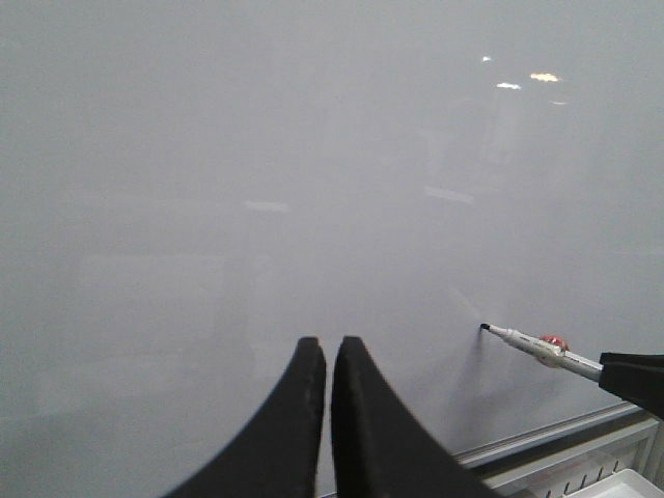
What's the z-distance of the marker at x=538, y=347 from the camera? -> About 426 millimeters from the camera.
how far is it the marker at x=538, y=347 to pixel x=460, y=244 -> About 108 millimeters, straight-line.
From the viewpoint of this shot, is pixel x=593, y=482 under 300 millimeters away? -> No
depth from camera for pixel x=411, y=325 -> The camera is 411 millimeters from pixel x=411, y=325.
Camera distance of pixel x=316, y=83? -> Roughly 313 millimeters.
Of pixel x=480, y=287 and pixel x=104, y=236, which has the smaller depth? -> Pixel x=104, y=236, it seems.
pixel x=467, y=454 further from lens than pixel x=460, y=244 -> Yes
